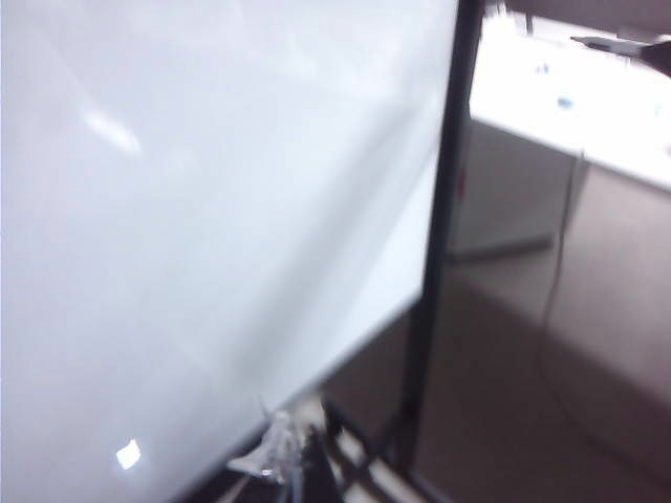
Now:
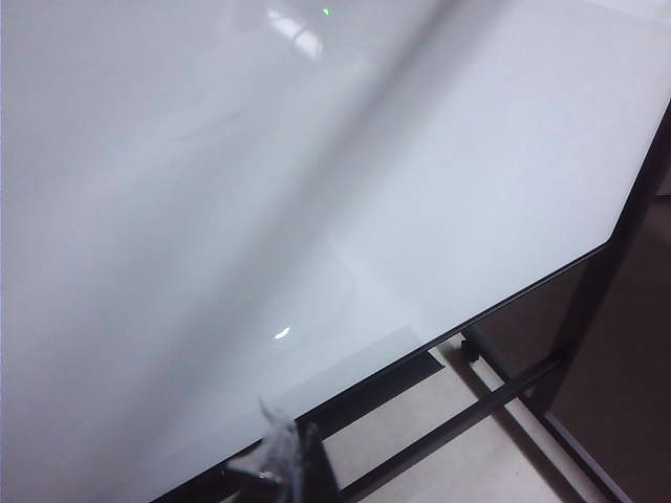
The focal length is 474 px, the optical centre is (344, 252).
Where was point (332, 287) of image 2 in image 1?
[153, 362]
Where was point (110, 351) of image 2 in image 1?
out of view
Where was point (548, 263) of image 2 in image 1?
[374, 314]
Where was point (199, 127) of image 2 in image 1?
out of view
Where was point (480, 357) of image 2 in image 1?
[342, 427]
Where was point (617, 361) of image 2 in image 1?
[461, 405]
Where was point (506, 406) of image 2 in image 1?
[370, 468]
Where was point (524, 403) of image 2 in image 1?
[387, 462]
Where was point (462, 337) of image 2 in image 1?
[323, 412]
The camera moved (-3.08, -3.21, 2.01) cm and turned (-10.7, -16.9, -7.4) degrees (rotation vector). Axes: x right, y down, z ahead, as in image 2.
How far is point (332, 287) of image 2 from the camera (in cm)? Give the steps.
Match in image 1: (153, 362)
Lens distortion: small
Without the rotation = (153, 362) rotated by (10.7, 16.9, 7.4) degrees = (299, 252)
Shift in y = 252 - 287 = -35 px
Pixels from centre = 252 - 252 = 0 px
Depth = (focal length * move down - pixels from centre * move ahead) / shift = (474 * (-3.21) - 0 * 2.01) / (-35) = (-1521.54 - 0) / (-35) = -1521.54 / (-35) = 43.5 cm
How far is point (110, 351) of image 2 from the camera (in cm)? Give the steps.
Match in image 1: out of view, so can't triangulate
Depth: about 34.5 cm
